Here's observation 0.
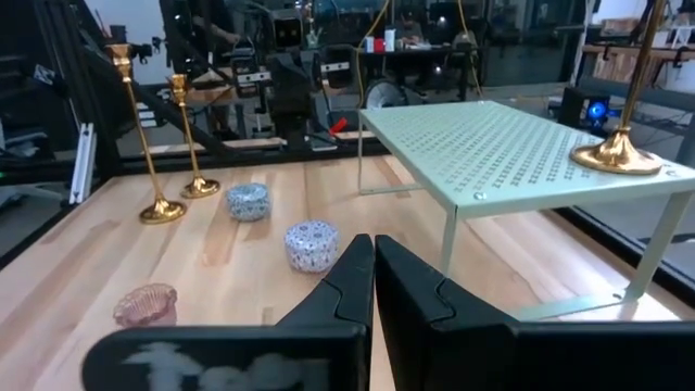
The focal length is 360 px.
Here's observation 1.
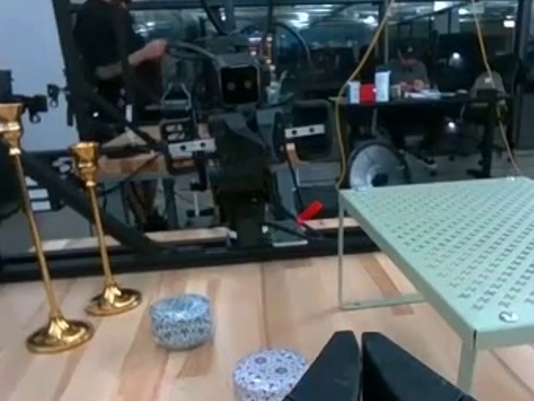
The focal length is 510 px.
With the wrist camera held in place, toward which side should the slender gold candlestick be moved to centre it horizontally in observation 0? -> Right
